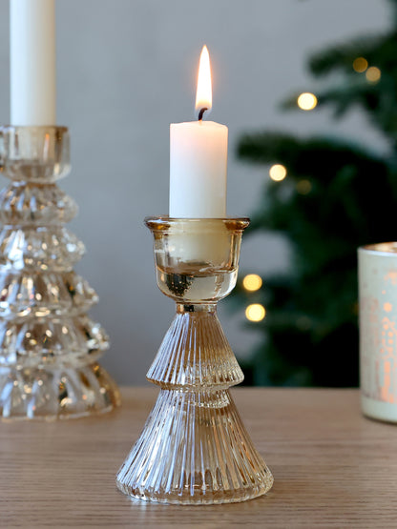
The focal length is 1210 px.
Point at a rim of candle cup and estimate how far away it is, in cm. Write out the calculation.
Position in the image: (196, 220)
Opposite edges: (144, 221), (249, 222)
Size in the image = √((249 - 144)² + (222 - 221)²) = 105 px
Physical size ≈ 4.1 cm
Distance = focal length × physical size / size in the image = 1210 × 4.1 / 105 = 47.2 cm
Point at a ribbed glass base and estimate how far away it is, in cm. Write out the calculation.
Position in the image: (195, 453)
Opposite edges: (130, 453), (258, 453)
Size in the image = 258 - 130 = 128 px
Physical size ≈ 5.1 cm
Distance = focal length × physical size / size in the image = 1210 × 5.1 / 128 = 48.2 cm
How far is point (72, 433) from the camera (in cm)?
58.7
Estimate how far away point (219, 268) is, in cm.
47.3
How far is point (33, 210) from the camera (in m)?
0.622
